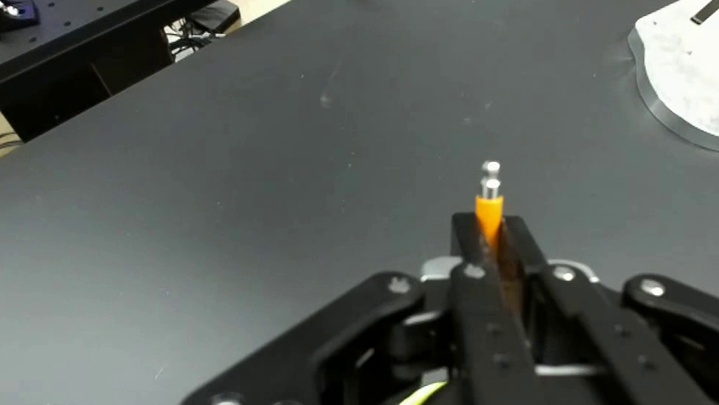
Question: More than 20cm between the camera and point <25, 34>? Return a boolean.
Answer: True

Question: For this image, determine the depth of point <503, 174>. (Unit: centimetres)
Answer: 44.2cm.

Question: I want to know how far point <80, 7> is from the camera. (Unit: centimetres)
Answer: 48.3cm.

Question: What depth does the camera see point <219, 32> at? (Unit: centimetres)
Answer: 145.6cm.

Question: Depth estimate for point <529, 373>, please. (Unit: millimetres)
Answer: 85mm.

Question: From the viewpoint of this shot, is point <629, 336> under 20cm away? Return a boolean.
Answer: True

